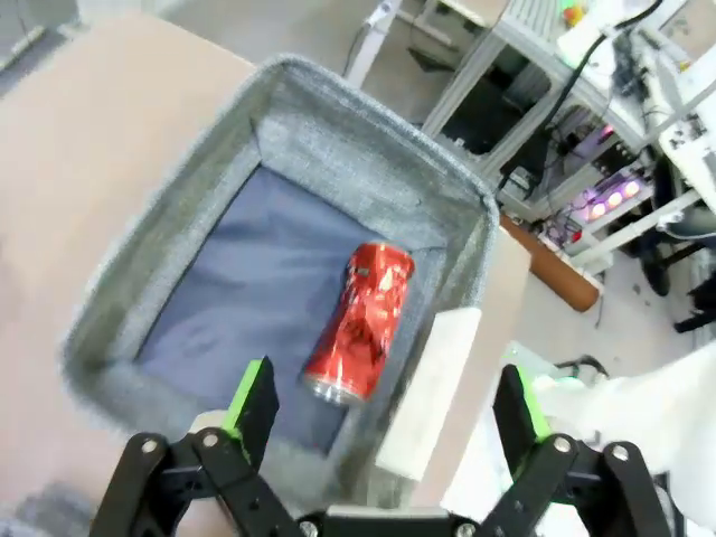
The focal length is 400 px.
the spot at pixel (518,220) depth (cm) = 133.4
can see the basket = YES
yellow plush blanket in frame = NO
